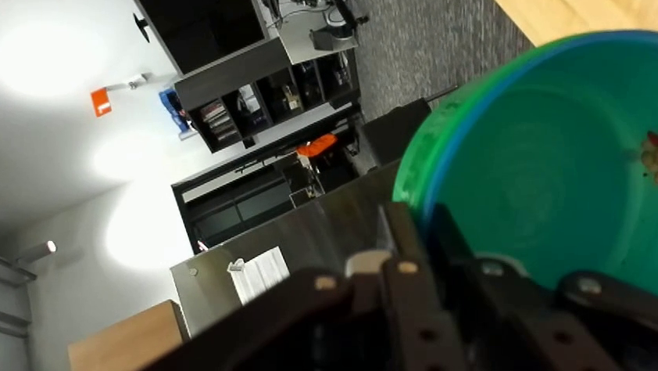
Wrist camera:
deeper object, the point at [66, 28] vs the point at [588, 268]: point at [66, 28]
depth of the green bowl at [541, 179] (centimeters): 21
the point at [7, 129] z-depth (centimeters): 444
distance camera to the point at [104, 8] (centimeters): 383
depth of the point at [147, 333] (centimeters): 229
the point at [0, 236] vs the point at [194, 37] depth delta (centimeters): 151
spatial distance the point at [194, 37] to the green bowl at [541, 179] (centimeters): 407
